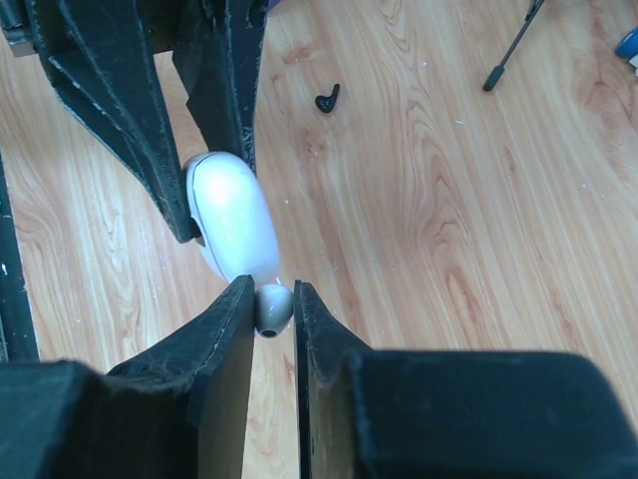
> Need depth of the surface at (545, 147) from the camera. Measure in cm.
40.3 centimetres
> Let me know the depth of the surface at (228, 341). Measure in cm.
9.0 centimetres
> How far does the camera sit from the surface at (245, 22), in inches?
5.3 inches
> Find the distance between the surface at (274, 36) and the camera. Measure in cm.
39.7 centimetres
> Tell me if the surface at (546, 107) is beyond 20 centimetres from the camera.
yes
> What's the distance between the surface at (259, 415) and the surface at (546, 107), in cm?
37.8 centimetres
